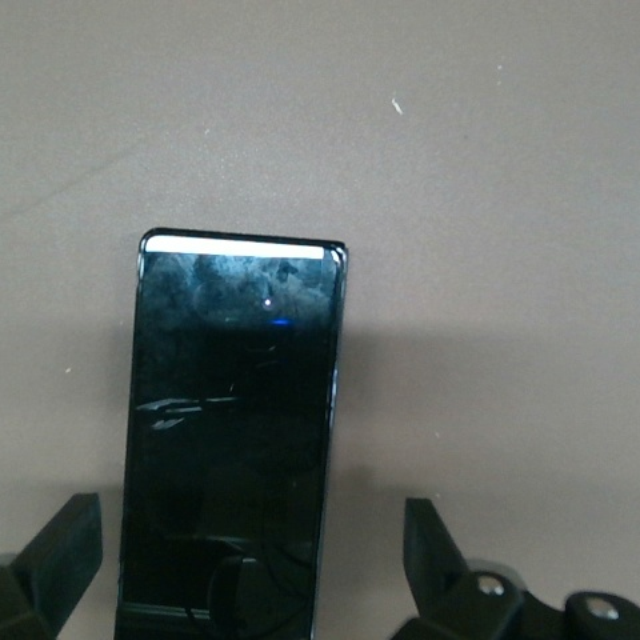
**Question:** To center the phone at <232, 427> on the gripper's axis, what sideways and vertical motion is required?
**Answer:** left: 0.9 cm, then up: 2.2 cm

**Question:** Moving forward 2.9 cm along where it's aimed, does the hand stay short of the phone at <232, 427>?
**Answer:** no

